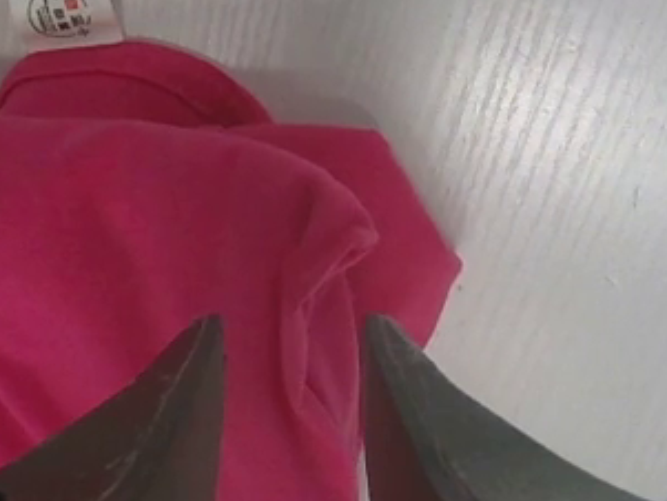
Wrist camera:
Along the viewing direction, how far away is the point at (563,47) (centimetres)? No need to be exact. The camera is 22 centimetres from the point at (563,47).
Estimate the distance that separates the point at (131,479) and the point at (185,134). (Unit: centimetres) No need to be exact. Around 11 centimetres.
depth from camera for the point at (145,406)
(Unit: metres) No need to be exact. It's roughly 0.10 metres from the lens.
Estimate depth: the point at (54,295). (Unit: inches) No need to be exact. 7 inches or so.
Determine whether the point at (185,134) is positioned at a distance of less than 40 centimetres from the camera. yes
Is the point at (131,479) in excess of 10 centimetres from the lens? no
